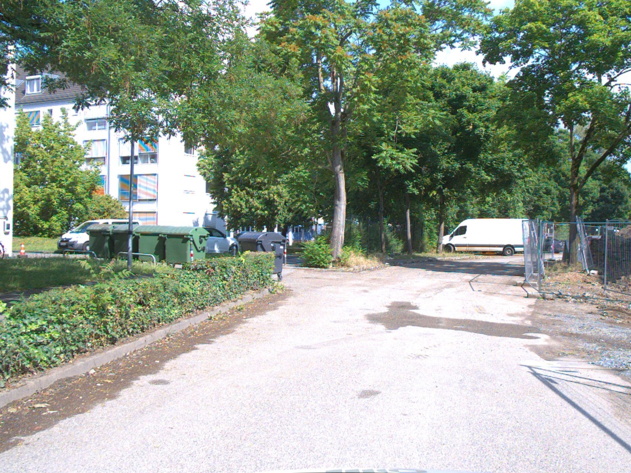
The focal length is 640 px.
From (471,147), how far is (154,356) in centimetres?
3174

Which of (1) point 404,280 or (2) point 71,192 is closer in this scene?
(1) point 404,280

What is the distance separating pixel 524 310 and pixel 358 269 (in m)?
11.1

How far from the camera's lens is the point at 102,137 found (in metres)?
58.7

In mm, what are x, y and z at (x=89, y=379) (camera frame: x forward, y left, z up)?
(6527, 2271, -1372)

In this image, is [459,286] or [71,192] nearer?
[459,286]

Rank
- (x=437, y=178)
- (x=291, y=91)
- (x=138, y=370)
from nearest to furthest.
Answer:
1. (x=138, y=370)
2. (x=291, y=91)
3. (x=437, y=178)

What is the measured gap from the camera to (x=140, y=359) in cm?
777

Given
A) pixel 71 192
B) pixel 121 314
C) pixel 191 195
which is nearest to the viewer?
pixel 121 314

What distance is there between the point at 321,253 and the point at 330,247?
1.48ft

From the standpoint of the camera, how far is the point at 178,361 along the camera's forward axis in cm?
776

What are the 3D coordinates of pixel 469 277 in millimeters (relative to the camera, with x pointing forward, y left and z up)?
(25025, -6119, -1542)

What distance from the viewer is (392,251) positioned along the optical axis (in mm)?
35617

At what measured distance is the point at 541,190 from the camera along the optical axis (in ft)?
198

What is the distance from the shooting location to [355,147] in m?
27.0

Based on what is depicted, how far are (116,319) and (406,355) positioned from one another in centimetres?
386

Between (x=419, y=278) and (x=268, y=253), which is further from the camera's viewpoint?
(x=419, y=278)

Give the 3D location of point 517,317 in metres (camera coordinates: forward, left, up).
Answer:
(13.42, -4.31, -1.64)

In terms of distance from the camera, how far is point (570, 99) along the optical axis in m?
22.4

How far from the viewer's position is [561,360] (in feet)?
29.0

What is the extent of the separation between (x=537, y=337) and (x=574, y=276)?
42.8ft

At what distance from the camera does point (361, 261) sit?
26.6 meters

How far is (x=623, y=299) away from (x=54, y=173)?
36.6 metres
